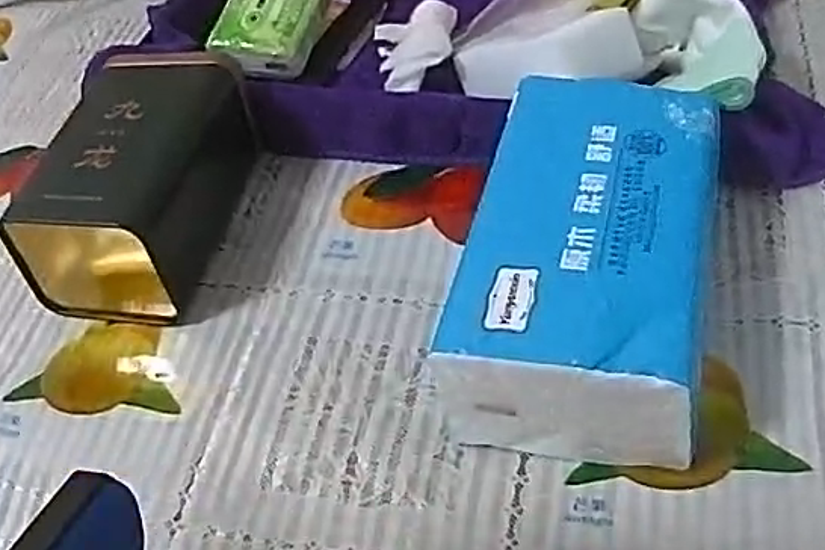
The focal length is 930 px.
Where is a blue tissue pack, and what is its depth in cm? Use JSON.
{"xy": [588, 236], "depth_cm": 33.0}
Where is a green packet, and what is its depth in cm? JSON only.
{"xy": [266, 3], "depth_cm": 49.4}
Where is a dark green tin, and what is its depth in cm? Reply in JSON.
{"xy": [136, 186], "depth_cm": 35.9}
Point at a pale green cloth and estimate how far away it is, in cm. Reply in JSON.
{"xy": [723, 56], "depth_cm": 44.0}
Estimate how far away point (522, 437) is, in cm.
32.7
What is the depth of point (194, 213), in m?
0.392
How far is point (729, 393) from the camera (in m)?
0.349
